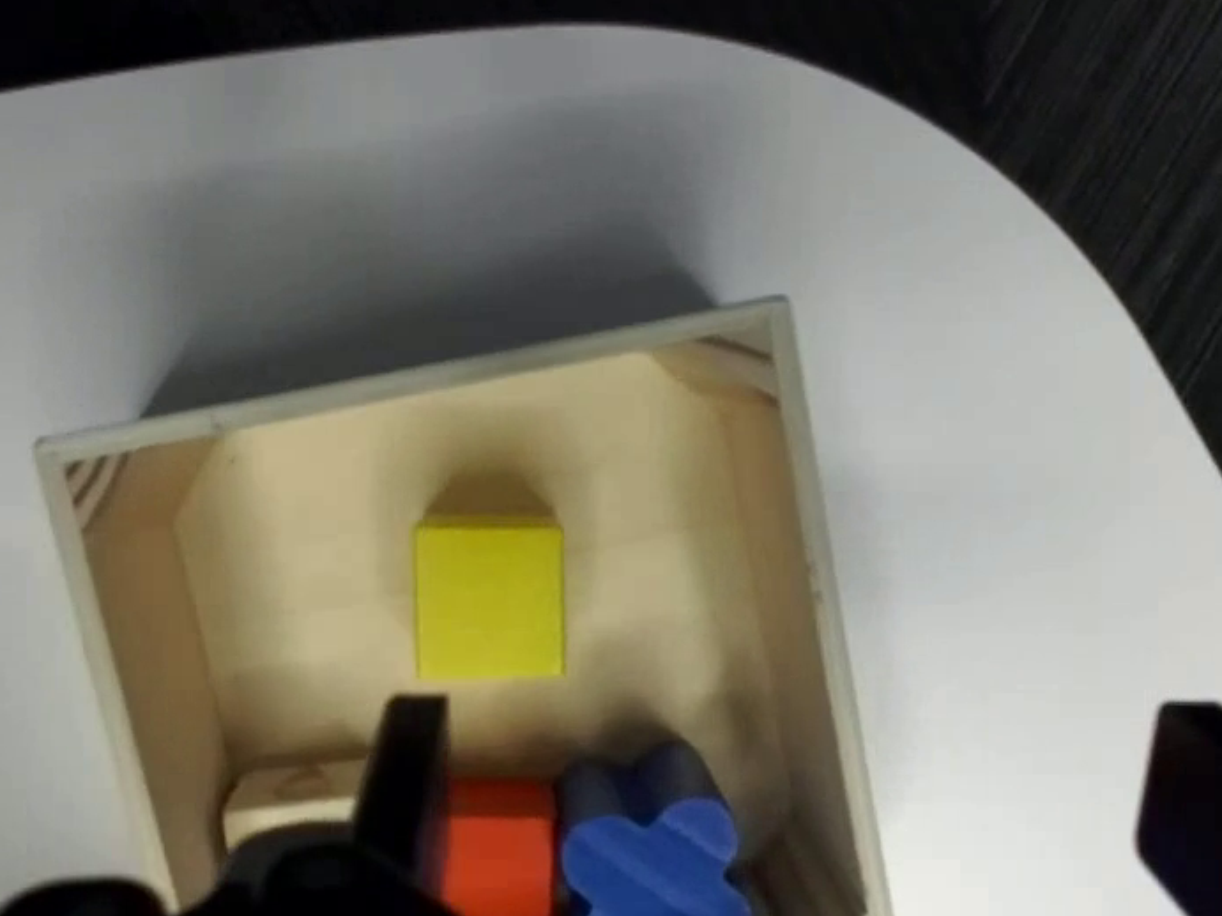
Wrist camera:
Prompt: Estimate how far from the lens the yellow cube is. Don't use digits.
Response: Two hundred fifty-nine millimetres.

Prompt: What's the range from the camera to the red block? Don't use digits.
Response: Two hundred sixty-six millimetres.

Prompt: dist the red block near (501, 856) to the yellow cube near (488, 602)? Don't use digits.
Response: Fifty-three millimetres.

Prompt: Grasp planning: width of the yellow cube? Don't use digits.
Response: Thirty millimetres.

